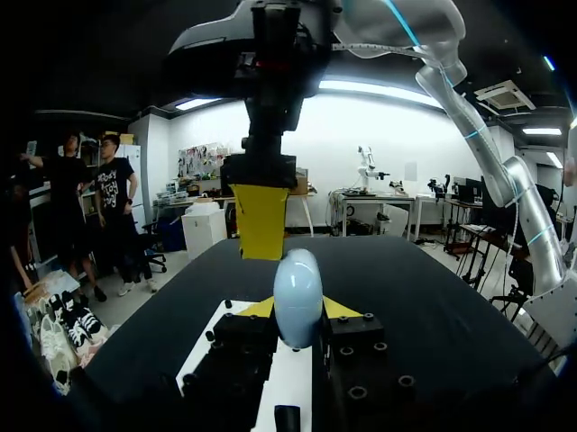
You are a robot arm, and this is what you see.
What does the pale blue case at x=297, y=298 measure across? A rough figure will do. Roughly 24 millimeters
